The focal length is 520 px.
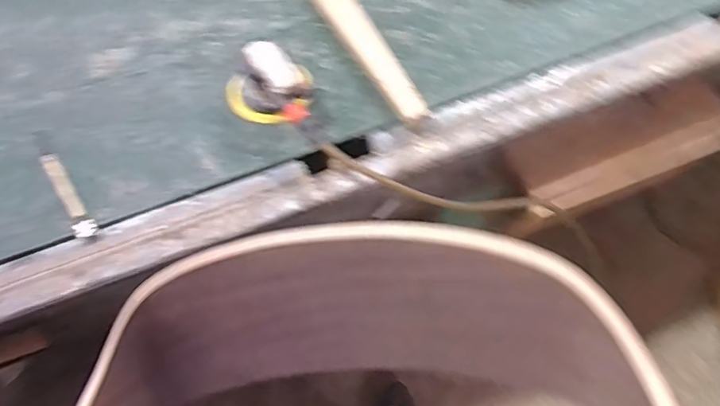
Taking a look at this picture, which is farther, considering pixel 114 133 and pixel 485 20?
pixel 485 20

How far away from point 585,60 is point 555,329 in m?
0.545

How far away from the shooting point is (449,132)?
0.759m

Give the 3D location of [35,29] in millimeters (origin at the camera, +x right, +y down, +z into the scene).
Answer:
(-532, -285, 852)

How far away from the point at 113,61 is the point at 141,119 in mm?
128

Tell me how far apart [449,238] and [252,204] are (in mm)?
376

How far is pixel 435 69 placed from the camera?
0.806 m

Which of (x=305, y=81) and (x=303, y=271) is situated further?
(x=305, y=81)

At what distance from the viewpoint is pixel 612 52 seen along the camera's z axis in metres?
0.803

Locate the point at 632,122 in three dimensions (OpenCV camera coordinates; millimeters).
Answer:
(484, -143, 923)

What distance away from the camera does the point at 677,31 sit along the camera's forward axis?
817 mm

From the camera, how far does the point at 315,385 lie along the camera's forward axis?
50.33 inches

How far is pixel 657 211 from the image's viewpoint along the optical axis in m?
1.357

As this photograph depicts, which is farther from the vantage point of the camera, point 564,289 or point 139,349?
point 139,349

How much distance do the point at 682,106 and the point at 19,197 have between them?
3.470 ft

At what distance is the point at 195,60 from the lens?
81.9cm

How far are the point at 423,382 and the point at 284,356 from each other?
101.2cm

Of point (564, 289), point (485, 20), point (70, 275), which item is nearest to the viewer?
point (564, 289)

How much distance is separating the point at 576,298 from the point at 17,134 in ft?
2.589

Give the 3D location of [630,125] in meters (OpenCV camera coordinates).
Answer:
(0.481, -0.138, 0.924)

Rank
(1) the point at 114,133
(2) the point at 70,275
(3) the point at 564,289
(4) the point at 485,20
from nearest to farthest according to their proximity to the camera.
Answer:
(3) the point at 564,289, (2) the point at 70,275, (1) the point at 114,133, (4) the point at 485,20

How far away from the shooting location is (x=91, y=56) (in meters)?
0.834

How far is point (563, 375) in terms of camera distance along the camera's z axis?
1.393 ft
